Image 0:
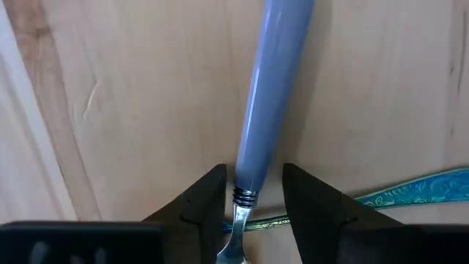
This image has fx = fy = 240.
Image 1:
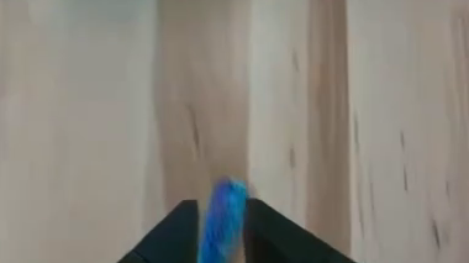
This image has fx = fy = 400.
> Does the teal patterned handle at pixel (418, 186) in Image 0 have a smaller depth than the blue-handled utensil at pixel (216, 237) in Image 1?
Yes
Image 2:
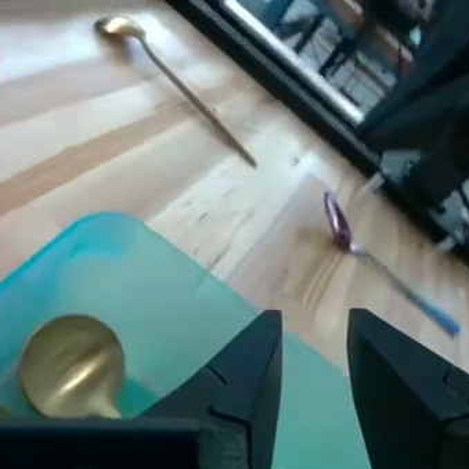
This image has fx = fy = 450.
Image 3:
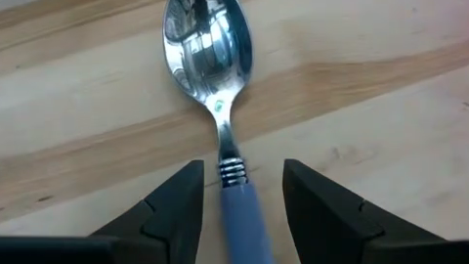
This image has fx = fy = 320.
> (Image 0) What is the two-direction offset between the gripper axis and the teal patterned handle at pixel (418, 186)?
Right: 68 millimeters and down: 0 millimeters
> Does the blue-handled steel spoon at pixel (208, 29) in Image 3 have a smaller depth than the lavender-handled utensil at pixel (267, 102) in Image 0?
No
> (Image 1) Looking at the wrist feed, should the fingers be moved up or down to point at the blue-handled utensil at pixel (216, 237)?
Down
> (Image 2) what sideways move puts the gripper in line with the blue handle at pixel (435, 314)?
Right: 127 millimeters
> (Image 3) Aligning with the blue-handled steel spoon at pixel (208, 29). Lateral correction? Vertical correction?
Left: 14 millimeters and up: 46 millimeters
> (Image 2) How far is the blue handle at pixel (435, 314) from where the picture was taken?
Approximately 399 millimeters
